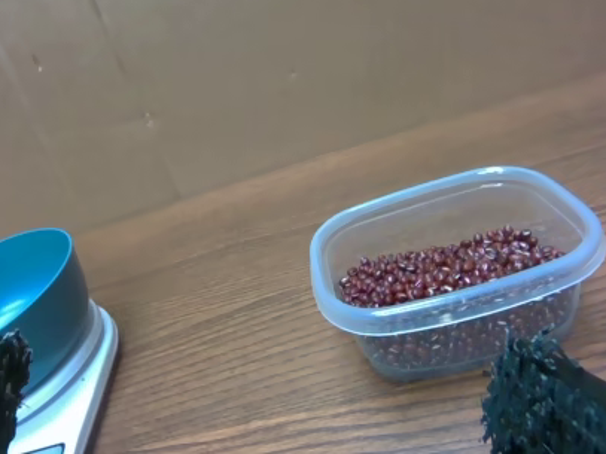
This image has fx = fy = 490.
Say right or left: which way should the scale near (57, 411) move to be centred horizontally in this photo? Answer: right
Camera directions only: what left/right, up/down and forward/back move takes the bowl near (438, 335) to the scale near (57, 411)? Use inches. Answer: left by 9.5 inches, then down by 3.1 inches, then forward by 3.2 inches
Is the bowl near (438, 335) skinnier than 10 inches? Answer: yes
